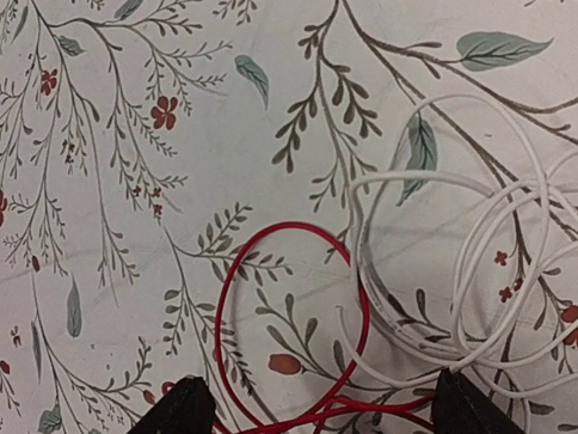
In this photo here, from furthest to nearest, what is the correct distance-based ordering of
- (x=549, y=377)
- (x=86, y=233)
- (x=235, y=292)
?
(x=86, y=233)
(x=235, y=292)
(x=549, y=377)

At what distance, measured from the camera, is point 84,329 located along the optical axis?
0.157m

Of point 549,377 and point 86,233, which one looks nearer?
point 549,377

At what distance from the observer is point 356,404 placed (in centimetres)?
11.8

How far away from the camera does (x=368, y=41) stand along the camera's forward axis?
0.411ft

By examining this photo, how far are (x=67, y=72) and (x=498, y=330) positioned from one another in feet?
0.701

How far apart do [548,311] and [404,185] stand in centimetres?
5.9

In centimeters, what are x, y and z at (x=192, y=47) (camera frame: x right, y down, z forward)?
(-3.9, -6.6, 14.9)

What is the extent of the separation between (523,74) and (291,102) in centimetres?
7.7

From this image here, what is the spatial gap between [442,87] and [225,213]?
8.2 centimetres

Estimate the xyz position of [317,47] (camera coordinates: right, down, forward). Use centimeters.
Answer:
(0.9, -5.8, 13.1)

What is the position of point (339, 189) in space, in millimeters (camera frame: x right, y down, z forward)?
(16, -8, 125)

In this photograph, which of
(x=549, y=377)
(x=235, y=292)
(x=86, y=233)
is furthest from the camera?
(x=86, y=233)

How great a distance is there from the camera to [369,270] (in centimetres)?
12.0

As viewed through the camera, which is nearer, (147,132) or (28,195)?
(147,132)

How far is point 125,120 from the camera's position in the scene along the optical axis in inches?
6.19

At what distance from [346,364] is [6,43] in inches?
10.55

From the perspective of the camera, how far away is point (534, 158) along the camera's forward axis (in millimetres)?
104

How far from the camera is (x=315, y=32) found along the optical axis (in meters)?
0.132

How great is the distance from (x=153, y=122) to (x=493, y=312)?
0.452 ft

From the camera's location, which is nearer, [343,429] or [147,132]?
[343,429]

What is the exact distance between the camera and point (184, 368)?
0.139m

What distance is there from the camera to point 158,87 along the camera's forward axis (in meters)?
0.153
